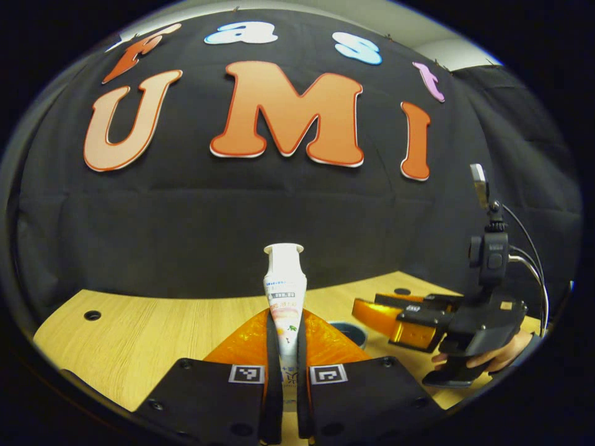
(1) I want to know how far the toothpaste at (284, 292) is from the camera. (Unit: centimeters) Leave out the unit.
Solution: 12.0
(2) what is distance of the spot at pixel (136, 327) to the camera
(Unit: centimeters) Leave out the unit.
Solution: 24.9
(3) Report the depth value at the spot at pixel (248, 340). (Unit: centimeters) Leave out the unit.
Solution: 8.8
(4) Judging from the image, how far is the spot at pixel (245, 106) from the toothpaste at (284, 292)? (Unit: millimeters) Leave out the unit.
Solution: 403
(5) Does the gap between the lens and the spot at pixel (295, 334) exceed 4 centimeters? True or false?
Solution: true
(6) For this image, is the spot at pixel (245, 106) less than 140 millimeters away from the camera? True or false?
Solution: false
